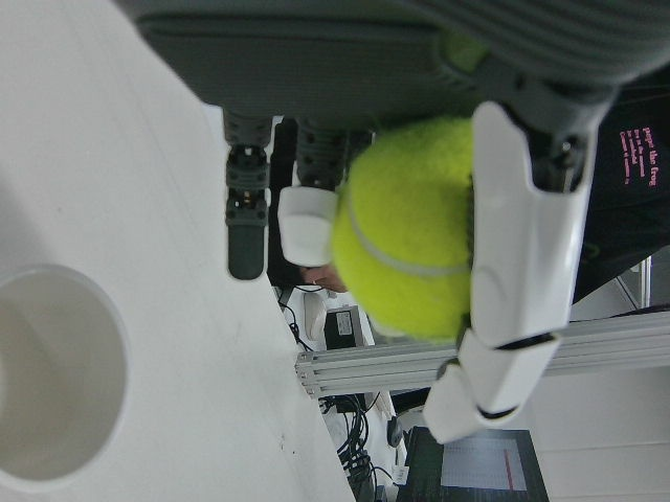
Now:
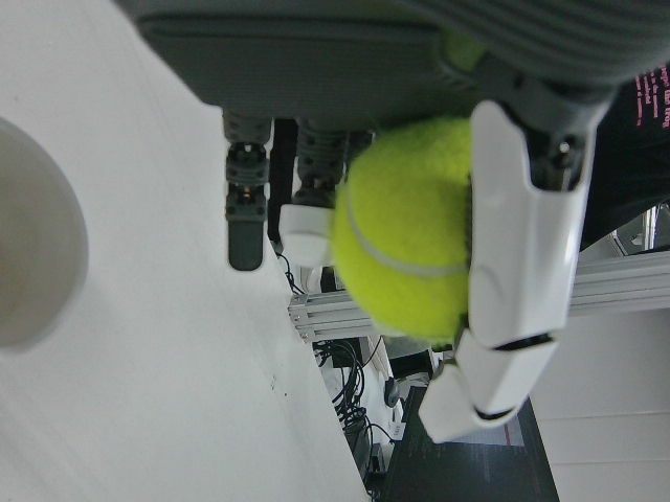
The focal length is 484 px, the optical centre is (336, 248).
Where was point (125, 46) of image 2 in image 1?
[149, 140]
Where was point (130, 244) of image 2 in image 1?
[153, 327]
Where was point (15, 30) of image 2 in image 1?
[57, 146]
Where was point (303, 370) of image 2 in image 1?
[309, 426]
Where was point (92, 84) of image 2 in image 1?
[121, 182]
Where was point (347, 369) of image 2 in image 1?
[350, 414]
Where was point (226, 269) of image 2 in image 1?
[238, 336]
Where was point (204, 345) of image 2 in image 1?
[219, 414]
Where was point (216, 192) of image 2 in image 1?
hidden
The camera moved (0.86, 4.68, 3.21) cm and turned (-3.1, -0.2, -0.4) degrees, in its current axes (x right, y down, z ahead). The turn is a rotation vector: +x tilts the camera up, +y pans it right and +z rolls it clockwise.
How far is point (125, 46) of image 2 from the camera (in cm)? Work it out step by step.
In image 1: (149, 140)
Lens distortion: small
Without the rotation = (149, 140) rotated by (3.1, 0.2, 0.4) degrees = (149, 111)
Shift in y = 111 − 46 = 65 px
Pixels from centre = 111 − 248 = -137 px
Depth = (focal length × move down − pixels from centre × move ahead) / shift = (484 × 4.68 − (-137) × 3.21) / 65 = (2265.12 − (-439.77)) / 65 = 2704.89 / 65 = 41.6 cm
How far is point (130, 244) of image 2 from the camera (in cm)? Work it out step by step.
In image 1: (153, 327)
Lens distortion: small
Without the rotation = (153, 327) rotated by (3.1, 0.2, 0.4) degrees = (156, 299)
Shift in y = 299 − 244 = 55 px
Pixels from centre = 299 − 248 = 51 px
Depth = (focal length × move down − pixels from centre × move ahead) / shift = (484 × 4.68 − 51 × 3.21) / 55 = (2265.12 − 163.71) / 55 = 2101.41 / 55 = 38.2 cm
